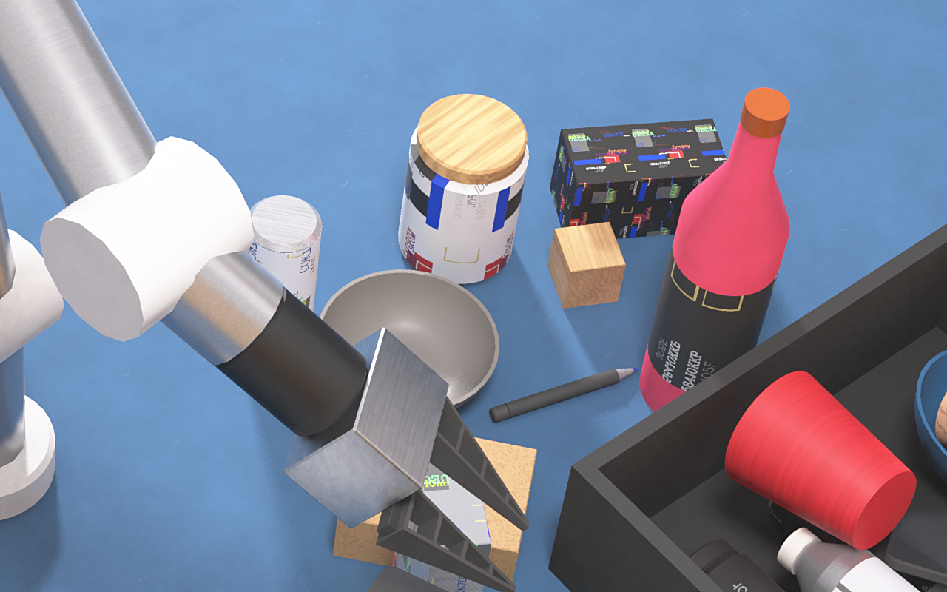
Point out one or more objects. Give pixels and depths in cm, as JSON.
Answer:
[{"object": "cube", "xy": [586, 265], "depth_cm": 210.2}, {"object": "jar", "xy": [463, 188], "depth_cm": 205.0}]

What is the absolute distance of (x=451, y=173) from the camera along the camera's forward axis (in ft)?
6.701

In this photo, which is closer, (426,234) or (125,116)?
(125,116)

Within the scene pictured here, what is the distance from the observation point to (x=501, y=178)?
6.735ft

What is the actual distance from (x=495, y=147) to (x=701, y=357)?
0.215 m

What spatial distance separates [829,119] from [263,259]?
550 mm

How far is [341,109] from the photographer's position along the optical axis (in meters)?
2.238

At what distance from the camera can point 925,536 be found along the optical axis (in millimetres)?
1933

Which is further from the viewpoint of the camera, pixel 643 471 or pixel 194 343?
pixel 643 471

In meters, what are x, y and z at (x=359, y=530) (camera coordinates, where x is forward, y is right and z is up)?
(1.935, -0.077, -0.160)

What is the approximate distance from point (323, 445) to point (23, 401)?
1.607 feet

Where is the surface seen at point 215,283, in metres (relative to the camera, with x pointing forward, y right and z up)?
(1.446, -0.131, 0.007)

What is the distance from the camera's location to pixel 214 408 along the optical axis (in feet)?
6.668

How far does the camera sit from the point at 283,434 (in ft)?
6.642

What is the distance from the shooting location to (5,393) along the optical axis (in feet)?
6.163

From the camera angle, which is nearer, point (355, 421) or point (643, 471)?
point (355, 421)

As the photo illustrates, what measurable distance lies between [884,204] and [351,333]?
454 mm

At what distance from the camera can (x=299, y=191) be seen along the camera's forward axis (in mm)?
2177
